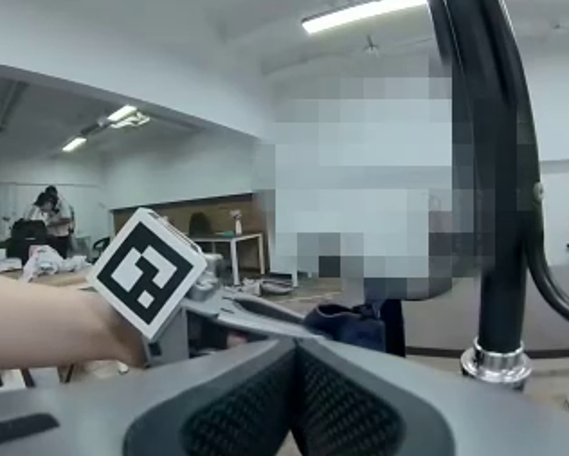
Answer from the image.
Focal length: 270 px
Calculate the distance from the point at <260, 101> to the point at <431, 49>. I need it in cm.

About 248.4 centimetres

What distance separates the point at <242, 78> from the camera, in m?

About 3.398 metres

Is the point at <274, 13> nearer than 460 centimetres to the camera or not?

Yep

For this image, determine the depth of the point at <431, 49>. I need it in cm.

About 280.0 centimetres

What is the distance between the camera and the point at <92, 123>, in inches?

About 167.4 inches

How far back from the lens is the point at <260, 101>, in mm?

About 3750 millimetres

